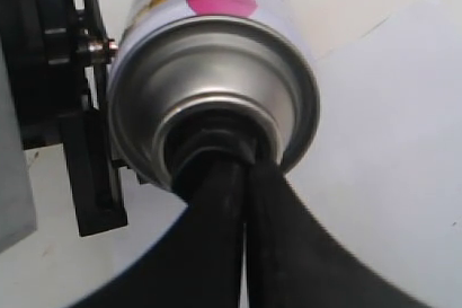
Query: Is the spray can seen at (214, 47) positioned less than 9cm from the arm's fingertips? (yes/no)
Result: Yes
